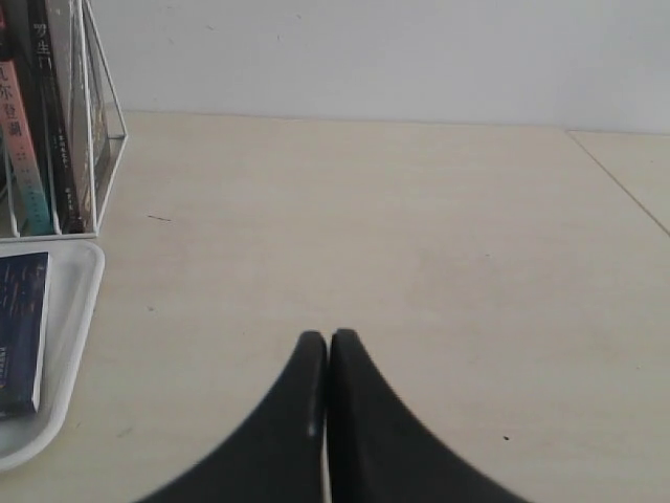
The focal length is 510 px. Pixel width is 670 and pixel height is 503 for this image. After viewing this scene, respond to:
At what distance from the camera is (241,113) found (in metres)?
0.663

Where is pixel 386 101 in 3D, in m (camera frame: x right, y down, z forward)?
(0.069, -0.166, 0.666)

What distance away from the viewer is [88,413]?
30.0 centimetres

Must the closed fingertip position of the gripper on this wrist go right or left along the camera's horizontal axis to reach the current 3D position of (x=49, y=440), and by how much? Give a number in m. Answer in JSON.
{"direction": "left", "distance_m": 0.155}

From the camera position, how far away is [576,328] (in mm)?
383

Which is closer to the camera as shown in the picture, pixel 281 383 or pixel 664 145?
pixel 281 383

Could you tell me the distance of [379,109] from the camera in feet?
2.204

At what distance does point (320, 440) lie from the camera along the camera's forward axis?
0.077 meters

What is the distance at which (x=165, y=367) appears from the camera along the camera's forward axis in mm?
330

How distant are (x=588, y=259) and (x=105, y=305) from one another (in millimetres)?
397

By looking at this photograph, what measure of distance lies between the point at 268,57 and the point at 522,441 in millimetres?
499

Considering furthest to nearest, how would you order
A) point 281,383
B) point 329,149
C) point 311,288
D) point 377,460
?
point 329,149 → point 311,288 → point 281,383 → point 377,460

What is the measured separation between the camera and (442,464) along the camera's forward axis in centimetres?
6.8

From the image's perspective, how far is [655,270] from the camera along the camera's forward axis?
1.470 ft

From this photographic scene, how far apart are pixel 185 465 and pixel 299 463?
0.797 ft

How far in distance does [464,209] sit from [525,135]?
22.1 centimetres

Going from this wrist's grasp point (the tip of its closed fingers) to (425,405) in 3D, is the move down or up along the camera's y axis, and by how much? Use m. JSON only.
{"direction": "down", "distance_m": 0.076}

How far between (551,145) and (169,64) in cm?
47.9

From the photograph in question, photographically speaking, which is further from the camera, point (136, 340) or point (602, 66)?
point (602, 66)

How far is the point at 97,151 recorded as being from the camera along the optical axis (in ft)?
1.610

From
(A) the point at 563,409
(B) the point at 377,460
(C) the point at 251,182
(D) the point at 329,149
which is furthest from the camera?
(D) the point at 329,149

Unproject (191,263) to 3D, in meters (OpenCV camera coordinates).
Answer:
(-0.114, 0.027, 0.415)

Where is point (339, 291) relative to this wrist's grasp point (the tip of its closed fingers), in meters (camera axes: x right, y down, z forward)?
(0.005, 0.016, 0.278)

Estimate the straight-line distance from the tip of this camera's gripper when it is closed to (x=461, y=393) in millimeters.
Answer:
235

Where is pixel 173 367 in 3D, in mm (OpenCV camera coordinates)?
(-102, 87, 330)

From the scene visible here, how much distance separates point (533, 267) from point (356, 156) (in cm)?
23.7

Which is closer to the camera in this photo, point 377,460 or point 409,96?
point 377,460
